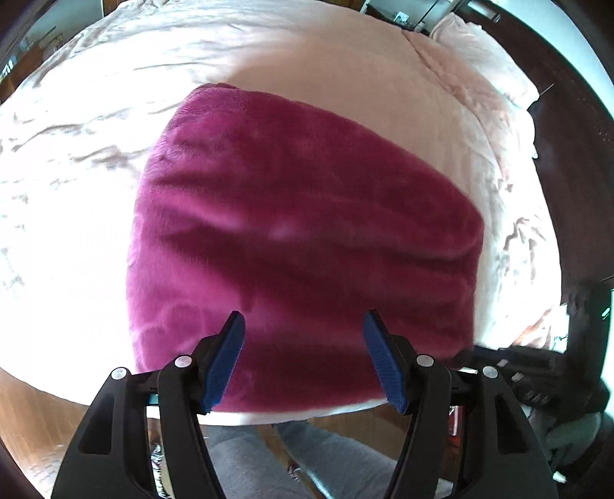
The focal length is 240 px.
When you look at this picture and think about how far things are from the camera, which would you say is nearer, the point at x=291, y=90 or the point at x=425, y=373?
the point at x=425, y=373
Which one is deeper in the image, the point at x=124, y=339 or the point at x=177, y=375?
the point at x=124, y=339
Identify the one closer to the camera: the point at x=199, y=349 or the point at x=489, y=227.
the point at x=199, y=349
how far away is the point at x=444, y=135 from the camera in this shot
36.2 centimeters
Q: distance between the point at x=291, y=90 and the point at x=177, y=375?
36.4 centimeters
